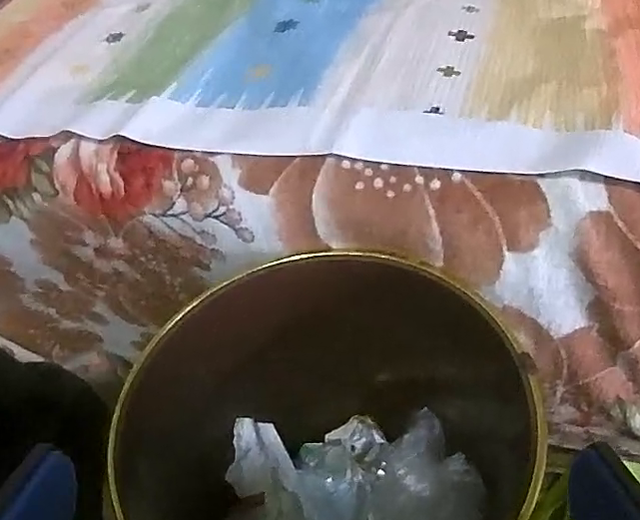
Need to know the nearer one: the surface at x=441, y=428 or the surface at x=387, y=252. Comparing the surface at x=441, y=428 with the surface at x=387, y=252, the nearer to the camera is the surface at x=387, y=252.
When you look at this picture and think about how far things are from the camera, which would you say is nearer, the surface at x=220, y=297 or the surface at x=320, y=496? Of the surface at x=220, y=297 and the surface at x=320, y=496, the shallower in depth is the surface at x=220, y=297.
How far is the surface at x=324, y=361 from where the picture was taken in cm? Measured from the camera, the surface at x=324, y=361 is 48 cm away.
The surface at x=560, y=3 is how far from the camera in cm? The image puts the surface at x=560, y=3 at a depth of 47 cm.
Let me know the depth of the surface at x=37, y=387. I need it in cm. The surface at x=37, y=387 has a depth from the camera of 43 cm.
